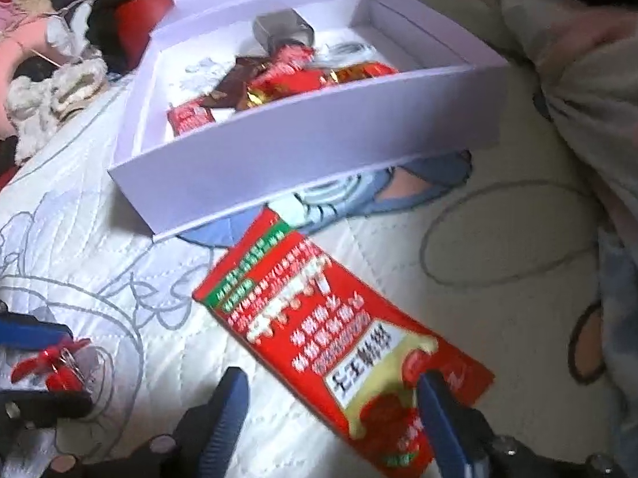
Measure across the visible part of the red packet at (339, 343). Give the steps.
True size: about 5.6 cm
Edge pixels: (298, 399), (377, 292)
Size in the image = sqrt((377 - 298)^2 + (399 - 292)^2) = 133 px
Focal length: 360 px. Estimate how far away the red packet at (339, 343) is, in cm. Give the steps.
Depth = focal length * true size / size in the image = 360 * 5.6 / 133 = 15.2 cm
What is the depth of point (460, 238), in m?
0.169
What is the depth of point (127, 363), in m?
0.157
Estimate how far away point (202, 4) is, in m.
0.276
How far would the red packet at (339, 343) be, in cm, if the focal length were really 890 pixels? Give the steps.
Depth = focal length * true size / size in the image = 890 * 5.6 / 133 = 37.5 cm
